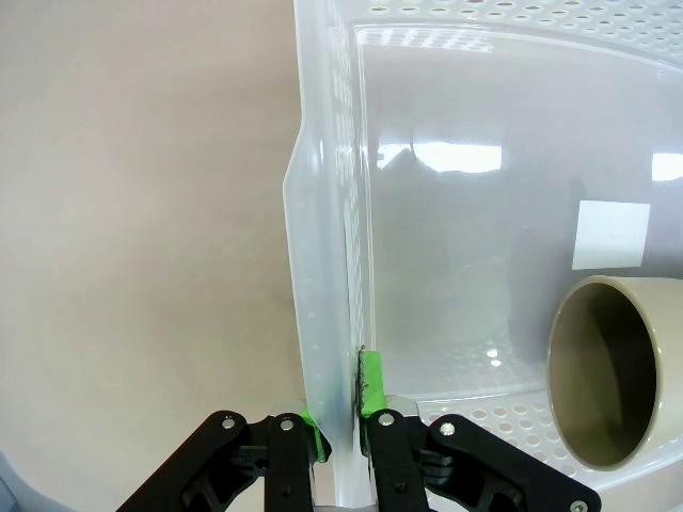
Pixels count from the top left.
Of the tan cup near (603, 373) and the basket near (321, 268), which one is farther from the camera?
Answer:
It's the tan cup.
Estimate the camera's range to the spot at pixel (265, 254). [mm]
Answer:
It's about 189 millimetres away.
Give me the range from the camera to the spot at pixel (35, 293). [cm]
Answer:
Its depth is about 21.7 centimetres.
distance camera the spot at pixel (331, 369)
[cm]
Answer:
About 10.2 centimetres from the camera.
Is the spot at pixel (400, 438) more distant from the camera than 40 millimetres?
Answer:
yes
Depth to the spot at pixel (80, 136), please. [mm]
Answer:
Depth: 178 millimetres.
